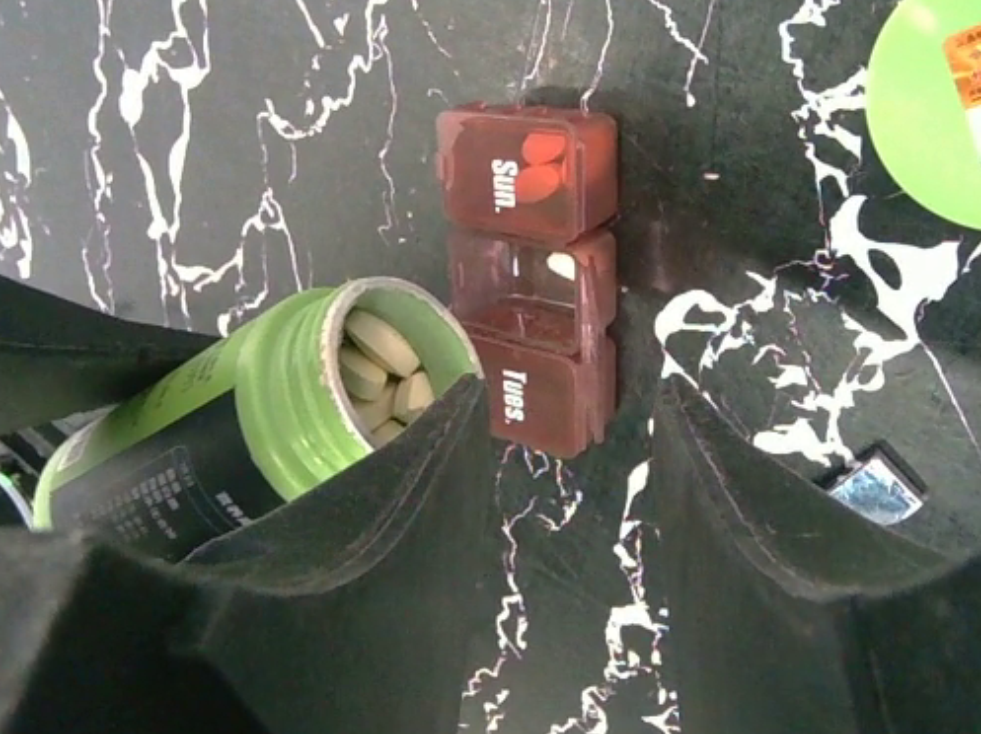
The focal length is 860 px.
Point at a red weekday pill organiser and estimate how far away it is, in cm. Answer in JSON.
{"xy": [531, 277], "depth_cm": 20.9}
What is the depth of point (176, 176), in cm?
29.9
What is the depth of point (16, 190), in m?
0.360
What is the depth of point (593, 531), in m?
0.251
